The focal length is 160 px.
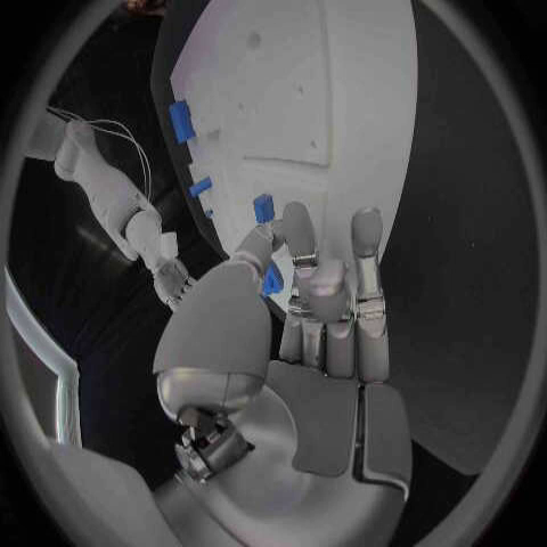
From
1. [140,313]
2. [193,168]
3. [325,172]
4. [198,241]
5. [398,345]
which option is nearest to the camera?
[325,172]

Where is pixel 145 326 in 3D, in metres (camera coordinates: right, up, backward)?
(-0.991, -0.326, -0.881)

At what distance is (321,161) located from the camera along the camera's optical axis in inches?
3.56

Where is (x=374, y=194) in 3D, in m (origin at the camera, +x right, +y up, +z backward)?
(0.065, 0.042, -0.084)

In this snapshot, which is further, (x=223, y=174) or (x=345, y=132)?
(x=223, y=174)

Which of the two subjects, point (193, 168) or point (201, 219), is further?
point (201, 219)

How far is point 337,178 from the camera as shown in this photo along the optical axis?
9.7 centimetres

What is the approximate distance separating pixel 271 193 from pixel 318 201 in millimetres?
55

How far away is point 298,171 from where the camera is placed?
118 mm

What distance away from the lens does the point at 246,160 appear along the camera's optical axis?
15.5cm

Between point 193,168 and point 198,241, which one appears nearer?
point 193,168

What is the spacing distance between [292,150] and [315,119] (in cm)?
2.8

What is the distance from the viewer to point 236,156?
16.4 cm

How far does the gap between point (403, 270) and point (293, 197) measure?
105 millimetres

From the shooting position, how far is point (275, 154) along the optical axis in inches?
4.54

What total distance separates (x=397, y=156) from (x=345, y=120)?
36 mm

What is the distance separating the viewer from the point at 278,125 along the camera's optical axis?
9.8 cm

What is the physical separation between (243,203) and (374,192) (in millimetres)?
169

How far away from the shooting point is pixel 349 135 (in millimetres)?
75

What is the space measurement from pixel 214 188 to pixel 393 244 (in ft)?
0.847

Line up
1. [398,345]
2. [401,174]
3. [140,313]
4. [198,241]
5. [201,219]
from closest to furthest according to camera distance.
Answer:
1. [401,174]
2. [398,345]
3. [201,219]
4. [140,313]
5. [198,241]

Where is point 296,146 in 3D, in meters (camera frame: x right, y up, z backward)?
(0.015, 0.075, -0.097)

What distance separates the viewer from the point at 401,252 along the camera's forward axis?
9.0cm
